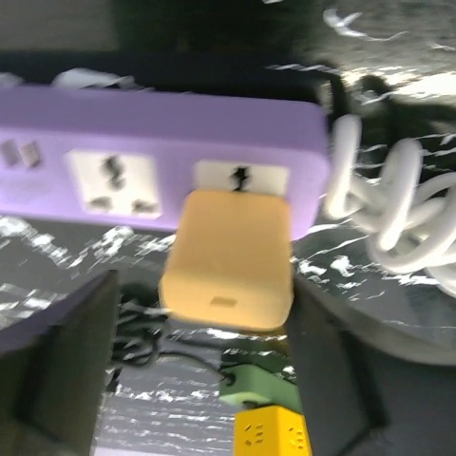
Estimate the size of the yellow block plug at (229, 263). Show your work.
Actual size ≈ 5.0 cm
Endpoints: (222, 325), (238, 192)
Size in the image = sqrt((238 - 222)^2 + (325 - 192)^2) = 134 px
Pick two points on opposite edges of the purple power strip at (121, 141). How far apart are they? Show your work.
Actual size ≈ 5.8 cm
Endpoints: (116, 225), (125, 91)
Size in the image = sqrt((125 - 116)^2 + (225 - 91)^2) = 134 px
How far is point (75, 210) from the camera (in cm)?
16.7
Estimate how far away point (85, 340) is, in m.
0.104
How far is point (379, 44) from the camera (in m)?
0.131
